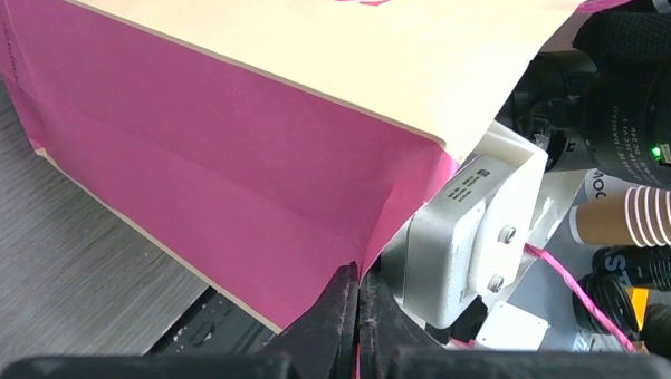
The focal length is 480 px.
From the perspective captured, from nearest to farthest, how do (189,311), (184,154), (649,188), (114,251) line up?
1. (184,154)
2. (114,251)
3. (189,311)
4. (649,188)

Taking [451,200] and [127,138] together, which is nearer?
[451,200]

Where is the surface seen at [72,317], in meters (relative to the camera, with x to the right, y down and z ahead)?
(-0.159, 0.078, 0.296)

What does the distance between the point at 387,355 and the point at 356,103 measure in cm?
5.6

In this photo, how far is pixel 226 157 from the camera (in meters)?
0.151

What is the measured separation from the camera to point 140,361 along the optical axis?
34 mm

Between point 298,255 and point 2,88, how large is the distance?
248mm

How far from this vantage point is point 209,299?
1.154 feet

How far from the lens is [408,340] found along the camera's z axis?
84mm

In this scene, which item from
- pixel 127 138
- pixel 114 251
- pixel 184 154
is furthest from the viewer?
pixel 114 251

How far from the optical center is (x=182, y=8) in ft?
0.530

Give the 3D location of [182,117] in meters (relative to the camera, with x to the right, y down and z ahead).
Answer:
(-0.048, -0.023, 0.158)

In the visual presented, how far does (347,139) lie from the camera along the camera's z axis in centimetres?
11.5

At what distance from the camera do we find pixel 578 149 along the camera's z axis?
0.666ft

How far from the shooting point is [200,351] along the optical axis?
340 mm

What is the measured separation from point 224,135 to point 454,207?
0.070 meters

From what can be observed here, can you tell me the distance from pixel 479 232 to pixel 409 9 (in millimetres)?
72

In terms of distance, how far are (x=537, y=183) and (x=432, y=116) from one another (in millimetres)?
58

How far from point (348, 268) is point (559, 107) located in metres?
0.124

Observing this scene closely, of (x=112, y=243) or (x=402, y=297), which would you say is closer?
(x=402, y=297)

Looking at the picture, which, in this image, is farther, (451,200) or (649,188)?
(649,188)

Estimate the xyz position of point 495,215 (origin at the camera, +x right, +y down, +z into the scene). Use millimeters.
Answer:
(44, 7, 129)

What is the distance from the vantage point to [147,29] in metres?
0.150
